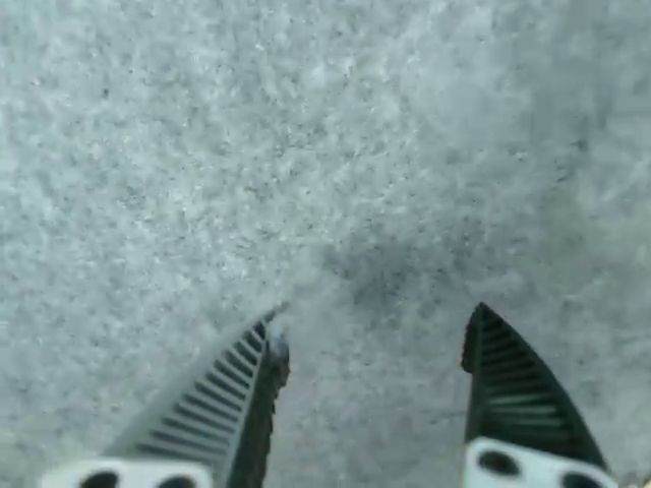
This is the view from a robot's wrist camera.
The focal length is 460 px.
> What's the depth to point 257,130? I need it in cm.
~13.5 cm
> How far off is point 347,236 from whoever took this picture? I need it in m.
~0.150 m
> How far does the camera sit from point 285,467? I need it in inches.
~7.8 in
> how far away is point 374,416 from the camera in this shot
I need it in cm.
~18.6 cm
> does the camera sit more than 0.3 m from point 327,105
no
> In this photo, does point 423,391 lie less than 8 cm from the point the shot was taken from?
no
